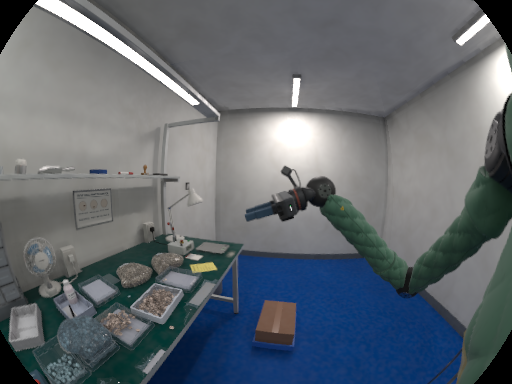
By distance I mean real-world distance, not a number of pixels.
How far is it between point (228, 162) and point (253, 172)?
1.484 ft

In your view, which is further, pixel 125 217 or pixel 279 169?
pixel 279 169

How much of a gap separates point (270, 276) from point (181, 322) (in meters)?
1.88

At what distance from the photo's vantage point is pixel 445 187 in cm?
107.7

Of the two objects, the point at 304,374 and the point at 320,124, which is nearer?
the point at 304,374

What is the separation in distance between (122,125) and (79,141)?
393 mm

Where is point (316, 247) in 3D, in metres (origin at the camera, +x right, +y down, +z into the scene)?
(0.996, 0.914, 2.669)

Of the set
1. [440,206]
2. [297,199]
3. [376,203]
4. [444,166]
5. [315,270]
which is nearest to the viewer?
[297,199]

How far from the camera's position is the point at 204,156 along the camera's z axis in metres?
2.43

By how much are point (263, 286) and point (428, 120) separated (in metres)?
2.92

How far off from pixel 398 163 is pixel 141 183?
3282mm

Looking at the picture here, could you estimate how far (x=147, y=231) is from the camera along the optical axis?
3.989ft

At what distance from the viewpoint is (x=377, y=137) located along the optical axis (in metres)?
2.38

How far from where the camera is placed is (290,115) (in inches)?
103.04

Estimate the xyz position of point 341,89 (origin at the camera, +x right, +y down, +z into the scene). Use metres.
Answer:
(1.100, -1.319, 1.799)

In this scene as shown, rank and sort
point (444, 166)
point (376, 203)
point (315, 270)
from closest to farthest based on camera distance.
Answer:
1. point (444, 166)
2. point (315, 270)
3. point (376, 203)

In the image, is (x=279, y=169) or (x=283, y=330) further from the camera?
(x=279, y=169)

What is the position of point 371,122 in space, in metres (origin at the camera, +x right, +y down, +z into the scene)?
(1.979, -1.191, 2.383)

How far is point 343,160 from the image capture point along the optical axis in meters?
2.52

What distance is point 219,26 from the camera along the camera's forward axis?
91.6 cm

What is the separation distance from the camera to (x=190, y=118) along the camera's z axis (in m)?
1.94

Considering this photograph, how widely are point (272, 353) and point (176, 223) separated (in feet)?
5.21

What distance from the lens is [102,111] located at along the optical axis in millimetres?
758
